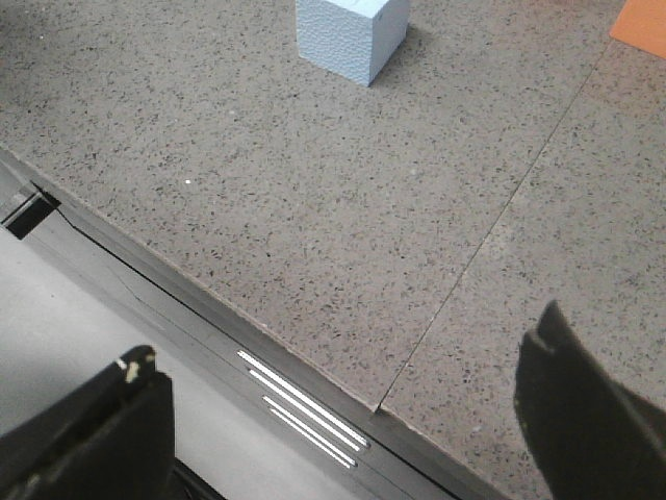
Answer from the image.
The distance from the camera to the point at column 289, row 27 is 40.2 cm.
The camera sees the point at column 111, row 215 at a depth of 32.2 cm.
Weighing the point at column 623, row 434 against the point at column 566, row 86 for camera distance, the nearer is the point at column 623, row 434.
Checking the point at column 18, row 126 against the point at column 79, row 322, the one with less depth is the point at column 18, row 126.
The depth of the point at column 603, row 431 is 8.2 cm.
The real-world distance between the point at column 111, row 215 and the point at column 18, row 126 is approximately 10.3 cm.
